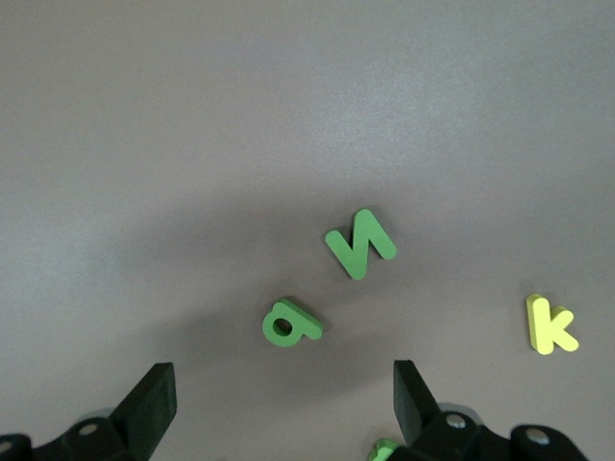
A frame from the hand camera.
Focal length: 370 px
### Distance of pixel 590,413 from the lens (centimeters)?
21.8 centimeters

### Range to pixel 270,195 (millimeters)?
210 millimeters

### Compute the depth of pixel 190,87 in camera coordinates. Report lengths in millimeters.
203 millimeters

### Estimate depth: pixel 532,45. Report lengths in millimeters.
189 millimeters

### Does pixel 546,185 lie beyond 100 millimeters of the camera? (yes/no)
yes

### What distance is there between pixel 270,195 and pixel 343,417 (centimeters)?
14.3 centimeters

